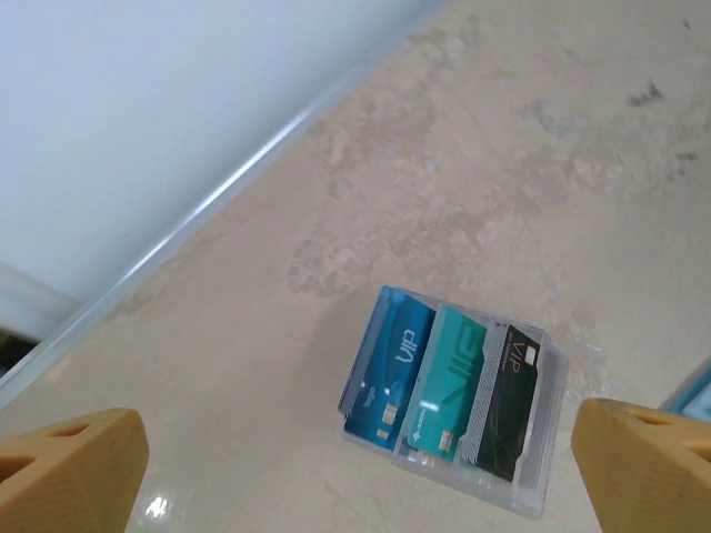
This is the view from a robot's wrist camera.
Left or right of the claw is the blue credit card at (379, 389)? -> Right.
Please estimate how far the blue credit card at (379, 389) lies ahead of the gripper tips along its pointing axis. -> 13.4 cm.
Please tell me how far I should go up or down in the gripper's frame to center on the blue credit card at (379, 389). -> 11.2 cm down.
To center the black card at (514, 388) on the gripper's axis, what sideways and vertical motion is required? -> 9.9 cm right, 11.3 cm down.
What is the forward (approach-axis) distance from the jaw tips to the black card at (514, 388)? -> 13.6 cm.
